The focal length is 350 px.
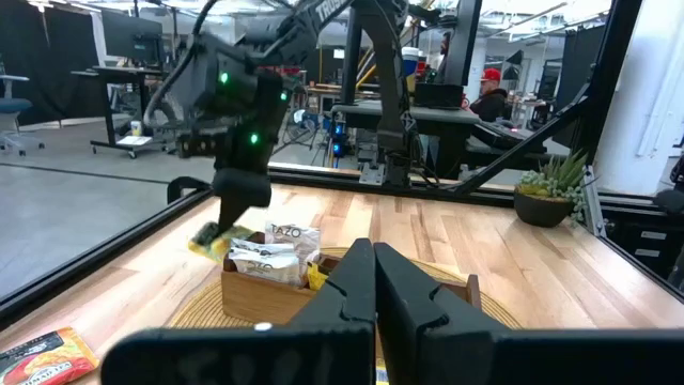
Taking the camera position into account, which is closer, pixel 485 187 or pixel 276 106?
pixel 276 106

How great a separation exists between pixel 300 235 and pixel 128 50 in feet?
14.784

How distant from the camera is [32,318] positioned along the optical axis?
0.421 metres

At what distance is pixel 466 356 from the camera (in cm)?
4.5

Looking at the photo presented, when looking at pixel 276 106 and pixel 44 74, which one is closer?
pixel 276 106

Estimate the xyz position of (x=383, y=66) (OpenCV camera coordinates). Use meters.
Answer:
(0.072, -0.241, 0.646)

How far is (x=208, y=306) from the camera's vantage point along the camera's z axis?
453 millimetres

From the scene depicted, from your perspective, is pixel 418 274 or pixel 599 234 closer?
pixel 418 274

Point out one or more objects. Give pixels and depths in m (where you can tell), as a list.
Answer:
- brown tray (280, 291): 0.382 m
- upright white sachets (280, 249)

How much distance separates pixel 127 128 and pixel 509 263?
16.177ft

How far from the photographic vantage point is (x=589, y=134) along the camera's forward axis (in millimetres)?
716

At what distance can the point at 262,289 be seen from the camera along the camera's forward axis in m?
0.392

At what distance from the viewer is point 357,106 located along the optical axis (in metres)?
1.096

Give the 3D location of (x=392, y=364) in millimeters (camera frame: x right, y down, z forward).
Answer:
(11, 39, 80)

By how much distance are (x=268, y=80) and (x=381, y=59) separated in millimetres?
316

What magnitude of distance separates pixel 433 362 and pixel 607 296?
675 millimetres

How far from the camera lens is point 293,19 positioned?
1.259 feet

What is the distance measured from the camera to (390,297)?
0.080 meters
